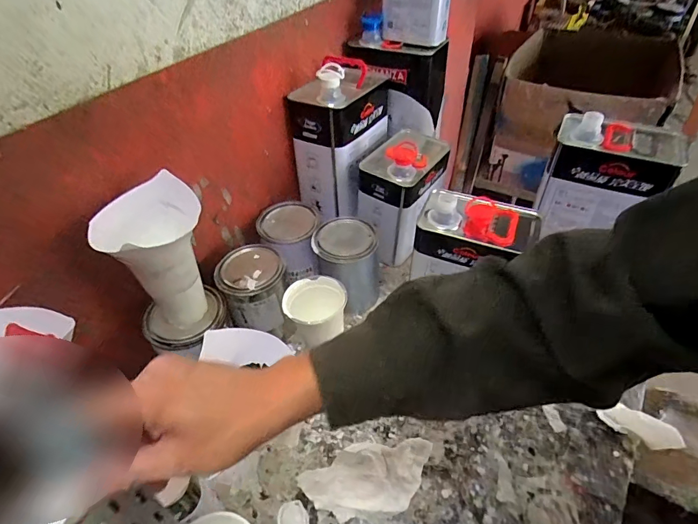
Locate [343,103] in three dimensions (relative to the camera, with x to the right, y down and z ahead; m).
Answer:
(-0.009, -0.249, 0.665)

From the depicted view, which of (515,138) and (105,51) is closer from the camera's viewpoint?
(105,51)

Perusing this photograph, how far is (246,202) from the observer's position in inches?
27.74

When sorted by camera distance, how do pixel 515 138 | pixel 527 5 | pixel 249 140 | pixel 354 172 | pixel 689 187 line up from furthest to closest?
pixel 527 5 → pixel 515 138 → pixel 354 172 → pixel 249 140 → pixel 689 187

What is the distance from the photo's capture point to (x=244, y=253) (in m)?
0.651

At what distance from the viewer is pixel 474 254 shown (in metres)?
0.579

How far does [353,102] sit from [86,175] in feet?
1.303

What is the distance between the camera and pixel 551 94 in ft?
3.022

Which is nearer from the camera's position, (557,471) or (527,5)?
(557,471)

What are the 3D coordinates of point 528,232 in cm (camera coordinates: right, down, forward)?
(25.6, -4.2, 60.3)

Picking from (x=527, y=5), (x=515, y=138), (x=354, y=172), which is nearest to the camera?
(x=354, y=172)

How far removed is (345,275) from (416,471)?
0.345 meters

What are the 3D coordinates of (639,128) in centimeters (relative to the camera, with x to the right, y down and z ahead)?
(43.0, -19.9, 62.7)

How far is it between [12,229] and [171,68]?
0.245m

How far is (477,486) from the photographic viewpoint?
513 mm

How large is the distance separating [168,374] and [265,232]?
0.447m

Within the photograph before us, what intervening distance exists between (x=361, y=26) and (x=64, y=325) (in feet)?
2.215

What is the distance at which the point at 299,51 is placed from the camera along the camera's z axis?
67.5cm

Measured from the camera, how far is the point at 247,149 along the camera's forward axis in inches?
26.23

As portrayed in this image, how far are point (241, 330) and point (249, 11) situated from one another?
432 mm

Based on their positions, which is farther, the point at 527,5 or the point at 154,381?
the point at 527,5

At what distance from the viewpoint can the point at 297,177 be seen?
777 millimetres

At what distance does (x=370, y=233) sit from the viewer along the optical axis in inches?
26.75
